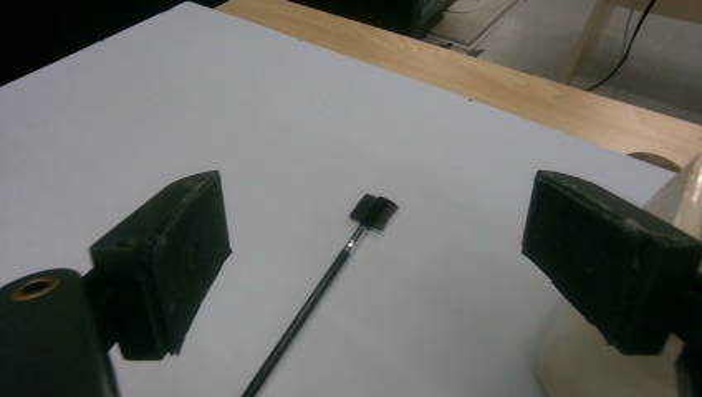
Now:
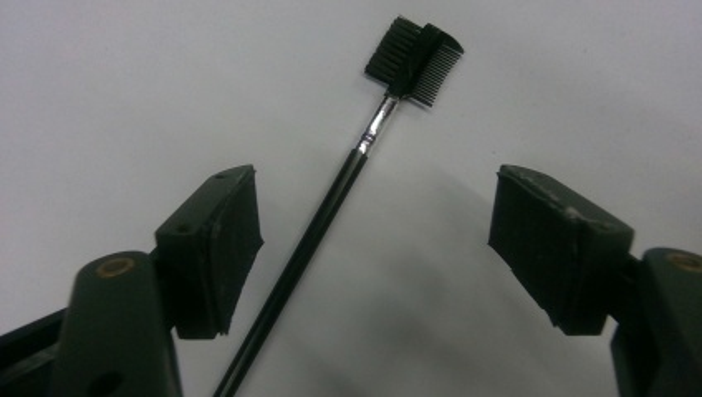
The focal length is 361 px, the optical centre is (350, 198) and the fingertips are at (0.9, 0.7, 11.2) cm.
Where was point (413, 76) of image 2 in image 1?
[373, 218]
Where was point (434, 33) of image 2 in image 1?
[384, 200]
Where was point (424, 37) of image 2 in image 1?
[378, 201]
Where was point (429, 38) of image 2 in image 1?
[381, 202]
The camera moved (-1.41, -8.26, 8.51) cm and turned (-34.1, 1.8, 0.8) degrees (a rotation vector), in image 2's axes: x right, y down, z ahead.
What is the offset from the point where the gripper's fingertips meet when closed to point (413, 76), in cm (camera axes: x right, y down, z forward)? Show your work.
Match in image 1: (373, 218)
Lens distortion: small
Corrected for the turn = (373, 218) rotated by (34.1, -1.8, -0.8) degrees = (363, -18)
Disparity in y = -18 - 76 = -94 px
Pixels from centre = -18 - 198 = -216 px
Depth = (focal length * move down - pixels from centre * move ahead) / disparity = (361 * (-8.26) - (-216) * 8.51) / (-94) = (-2981.86 - (-1838.16)) / (-94) = -1143.7 / (-94) = 12.2 cm
Right of the camera = (x - centre x) * depth / focal length = (413 - 350) * 12.2 / 361 = 2.1 cm
Down from the camera = (y - centre y) * depth / focal length = (76 - 198) * 12.2 / 361 = -4.1 cm
From the fingertips = (right, down, depth) - fingertips = (2.1, -4.1, 12.2) - (0.9, 0.7, 11.2) = (1.2, -4.8, 1.0) cm
Between the fingers? no
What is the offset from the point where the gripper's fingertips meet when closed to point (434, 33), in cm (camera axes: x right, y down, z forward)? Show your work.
Match in image 1: (384, 200)
Lens distortion: small
Corrected for the turn = (384, 200) rotated by (34.1, -1.8, -0.8) degrees = (376, -44)
Disparity in y = -44 - 33 = -77 px
Pixels from centre = -44 - 198 = -242 px
Depth = (focal length * move down - pixels from centre * move ahead) / disparity = (361 * (-8.26) - (-242) * 8.51) / (-77) = (-2981.86 - (-2059.42)) / (-77) = -922.44 / (-77) = 12.0 cm
Right of the camera = (x - centre x) * depth / focal length = (434 - 350) * 12.0 / 361 = 2.8 cm
Down from the camera = (y - centre y) * depth / focal length = (33 - 198) * 12.0 / 361 = -5.5 cm
From the fingertips = (right, down, depth) - fingertips = (2.8, -5.5, 12.0) - (0.9, 0.7, 11.2) = (1.9, -6.2, 0.8) cm
Between the fingers? no
